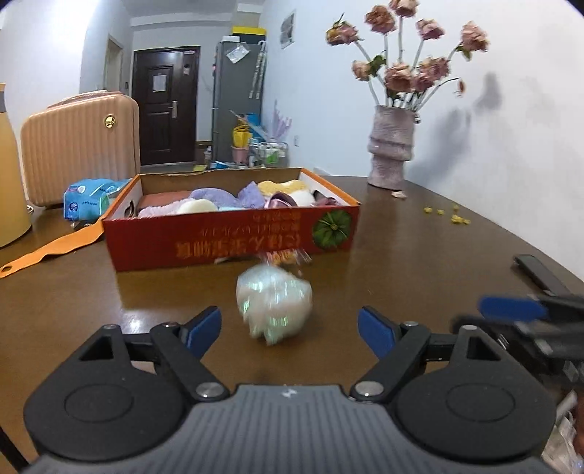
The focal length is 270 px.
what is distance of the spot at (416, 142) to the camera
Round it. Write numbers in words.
Eighty-six centimetres.

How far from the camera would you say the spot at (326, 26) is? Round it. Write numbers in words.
One hundred thirty centimetres.

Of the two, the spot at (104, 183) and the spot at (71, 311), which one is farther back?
The spot at (104, 183).

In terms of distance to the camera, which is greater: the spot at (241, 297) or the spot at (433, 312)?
The spot at (433, 312).

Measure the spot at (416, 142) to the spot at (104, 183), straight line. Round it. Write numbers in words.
Ninety-five centimetres.

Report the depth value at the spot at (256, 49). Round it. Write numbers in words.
Two hundred fifty centimetres.

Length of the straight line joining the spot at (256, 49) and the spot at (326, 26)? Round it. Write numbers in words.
One hundred fifty-nine centimetres.

